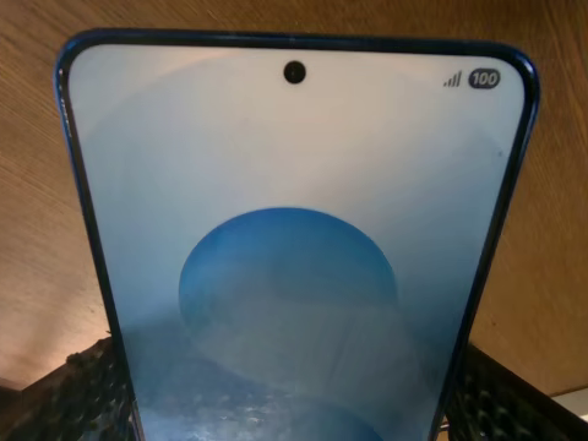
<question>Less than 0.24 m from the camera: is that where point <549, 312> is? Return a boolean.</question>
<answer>False</answer>
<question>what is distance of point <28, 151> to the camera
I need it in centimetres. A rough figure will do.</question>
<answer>19 cm</answer>
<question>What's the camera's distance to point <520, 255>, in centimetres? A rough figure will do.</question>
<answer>26 cm</answer>
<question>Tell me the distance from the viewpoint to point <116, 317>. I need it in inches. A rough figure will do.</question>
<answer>3 in</answer>
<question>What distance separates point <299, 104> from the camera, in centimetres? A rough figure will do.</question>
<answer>6 cm</answer>
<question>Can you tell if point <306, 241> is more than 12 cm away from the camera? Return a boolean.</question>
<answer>False</answer>
